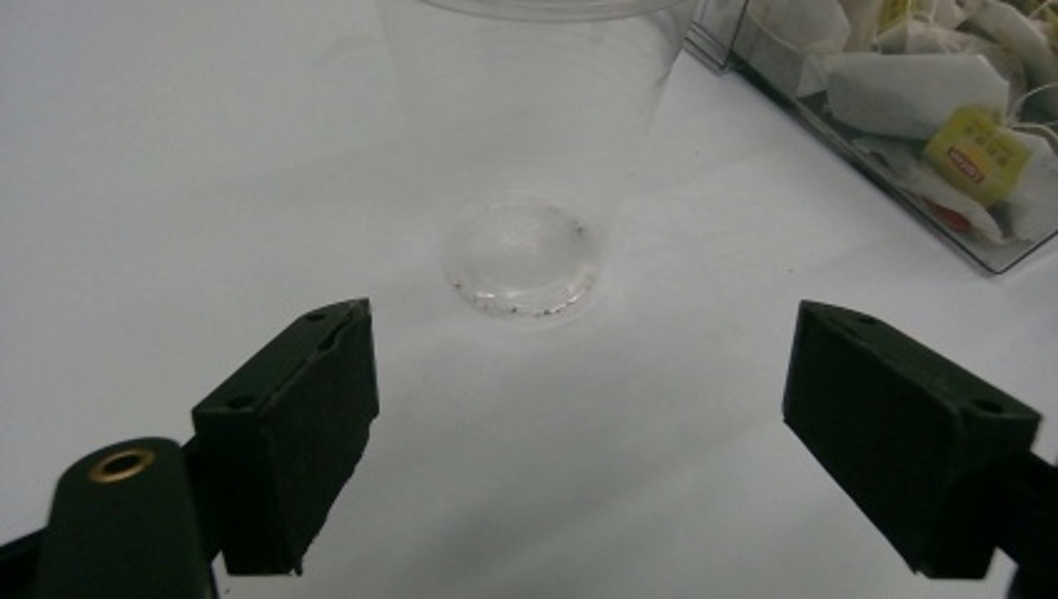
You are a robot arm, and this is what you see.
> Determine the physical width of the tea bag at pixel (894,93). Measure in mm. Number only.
26
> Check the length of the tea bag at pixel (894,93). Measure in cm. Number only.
5.6
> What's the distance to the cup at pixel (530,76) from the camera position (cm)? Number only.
8.7
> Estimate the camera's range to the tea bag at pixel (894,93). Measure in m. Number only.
0.182
